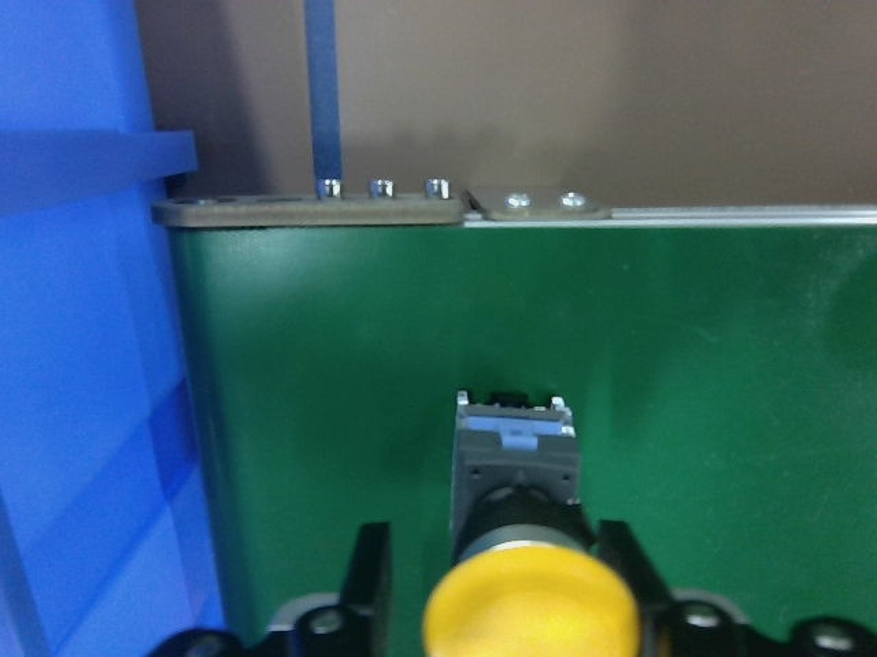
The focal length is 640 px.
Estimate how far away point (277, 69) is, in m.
0.21
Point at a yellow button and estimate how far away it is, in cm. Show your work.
Location: (535, 601)
Edge pixels: (429, 601), (633, 601)
Size in the image = 633 - 429 = 204 px
Real size ≈ 4.0 cm
Depth = focal length · real size / size in the image = 640 · 4.0 / 204 = 12.5 cm
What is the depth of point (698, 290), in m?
0.17
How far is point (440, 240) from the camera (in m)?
0.17
